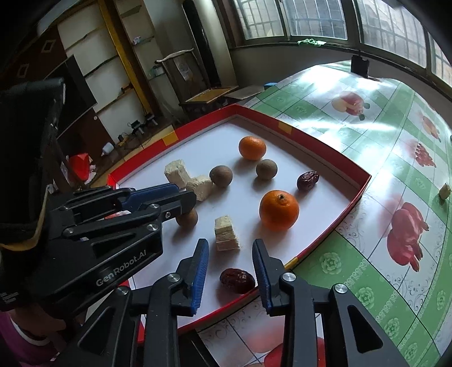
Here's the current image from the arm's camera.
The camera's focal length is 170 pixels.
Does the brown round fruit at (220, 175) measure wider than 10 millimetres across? yes
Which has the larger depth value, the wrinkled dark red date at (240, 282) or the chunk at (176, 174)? the chunk
